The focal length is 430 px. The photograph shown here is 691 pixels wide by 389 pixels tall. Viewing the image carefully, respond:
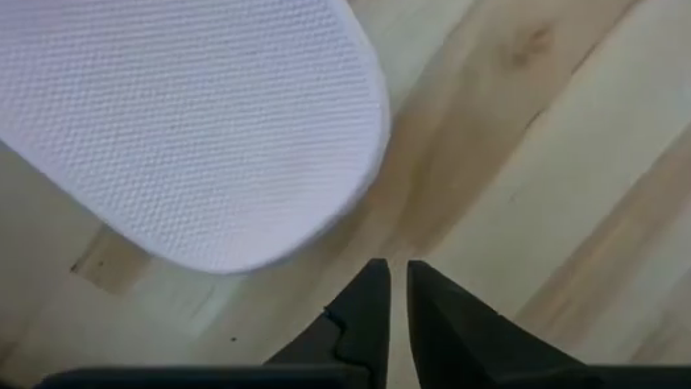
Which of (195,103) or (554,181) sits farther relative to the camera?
(554,181)

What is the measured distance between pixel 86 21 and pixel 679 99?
0.185 meters

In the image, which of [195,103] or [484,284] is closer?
[195,103]

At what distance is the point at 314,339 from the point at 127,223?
0.074 metres

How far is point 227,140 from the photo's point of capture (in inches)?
4.47

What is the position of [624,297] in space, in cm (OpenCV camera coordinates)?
(11.4, 4.2, 16.9)

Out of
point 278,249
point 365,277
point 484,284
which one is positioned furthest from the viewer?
point 484,284

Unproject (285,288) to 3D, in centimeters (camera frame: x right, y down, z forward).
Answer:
(-1.9, 3.1, 14.0)

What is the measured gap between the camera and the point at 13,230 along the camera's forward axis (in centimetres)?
12.0

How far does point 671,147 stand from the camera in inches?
5.99

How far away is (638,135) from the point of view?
148 mm

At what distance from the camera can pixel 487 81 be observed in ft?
0.436

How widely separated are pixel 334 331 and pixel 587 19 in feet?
0.422

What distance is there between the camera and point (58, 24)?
10.1cm

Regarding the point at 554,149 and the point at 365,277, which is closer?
the point at 365,277

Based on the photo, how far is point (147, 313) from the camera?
0.439 ft

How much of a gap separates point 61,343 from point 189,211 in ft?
0.207

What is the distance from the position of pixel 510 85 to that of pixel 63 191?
0.446 feet

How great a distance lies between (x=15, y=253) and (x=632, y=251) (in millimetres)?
210

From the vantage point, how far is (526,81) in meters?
0.135

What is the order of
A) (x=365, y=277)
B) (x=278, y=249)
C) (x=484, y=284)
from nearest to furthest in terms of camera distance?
1. (x=365, y=277)
2. (x=278, y=249)
3. (x=484, y=284)

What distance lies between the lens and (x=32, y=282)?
12.5 centimetres

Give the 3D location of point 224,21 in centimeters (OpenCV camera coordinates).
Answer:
(-3.0, -4.3, 10.7)
